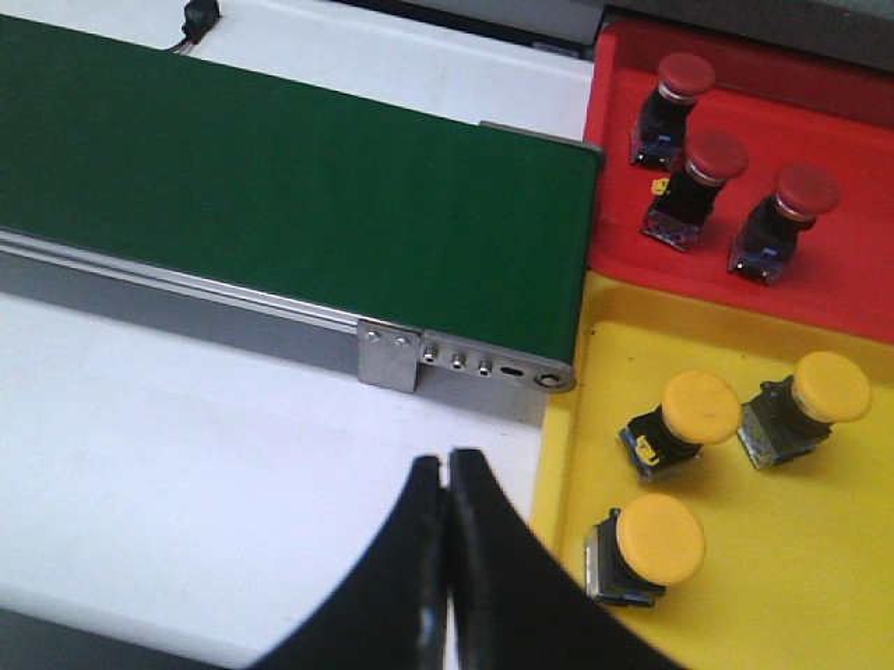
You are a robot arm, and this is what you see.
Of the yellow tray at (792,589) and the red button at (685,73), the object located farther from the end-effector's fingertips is the red button.
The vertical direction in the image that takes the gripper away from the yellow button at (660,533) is up.
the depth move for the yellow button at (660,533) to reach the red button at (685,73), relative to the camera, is farther
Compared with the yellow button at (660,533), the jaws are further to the left in the image.
